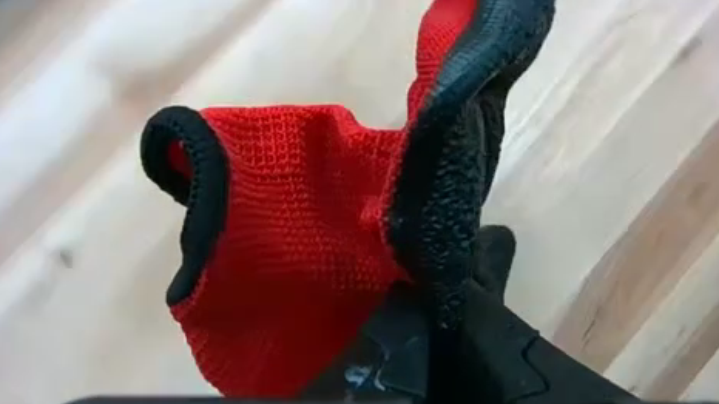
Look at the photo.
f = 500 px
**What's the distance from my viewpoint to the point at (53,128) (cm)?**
approx. 27.5 cm

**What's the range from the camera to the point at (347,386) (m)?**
approx. 0.060 m

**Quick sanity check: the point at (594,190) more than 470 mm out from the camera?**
no

